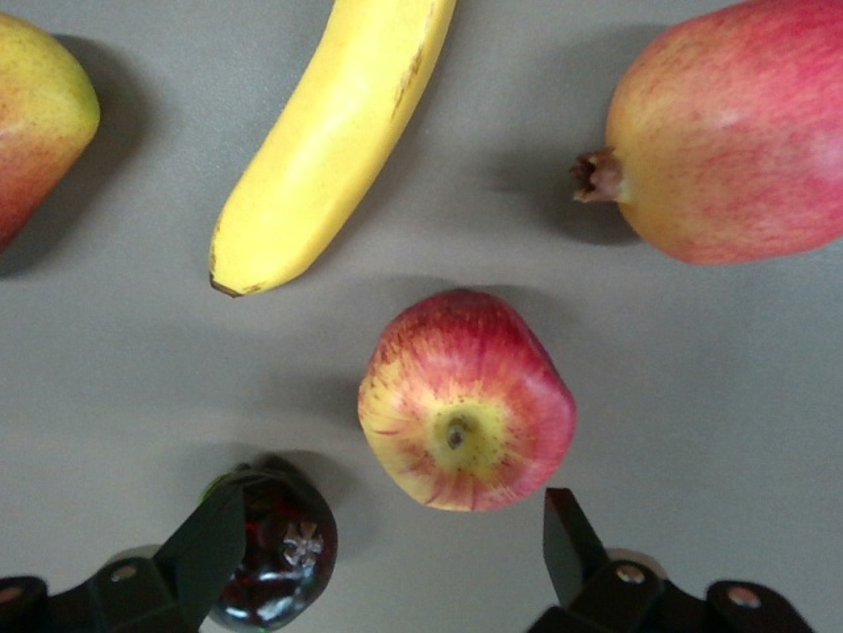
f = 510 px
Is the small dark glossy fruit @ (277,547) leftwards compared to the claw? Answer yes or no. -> yes
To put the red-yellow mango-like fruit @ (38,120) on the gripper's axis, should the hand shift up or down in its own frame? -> up
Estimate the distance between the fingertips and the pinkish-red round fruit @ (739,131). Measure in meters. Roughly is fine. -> 0.14 meters
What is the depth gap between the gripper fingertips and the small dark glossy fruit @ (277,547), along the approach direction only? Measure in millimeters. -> 24 millimeters
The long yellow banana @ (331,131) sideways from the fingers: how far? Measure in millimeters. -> left: 19 millimeters
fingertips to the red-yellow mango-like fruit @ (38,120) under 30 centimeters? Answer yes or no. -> yes
